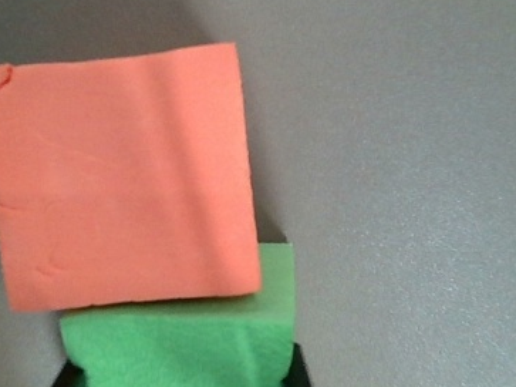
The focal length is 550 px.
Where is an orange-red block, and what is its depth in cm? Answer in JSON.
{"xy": [117, 158], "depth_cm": 12.6}
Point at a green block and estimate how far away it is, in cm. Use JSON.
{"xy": [184, 376], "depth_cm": 12.9}
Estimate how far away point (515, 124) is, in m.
0.180
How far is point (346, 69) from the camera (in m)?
0.180
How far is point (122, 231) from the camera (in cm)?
12.9
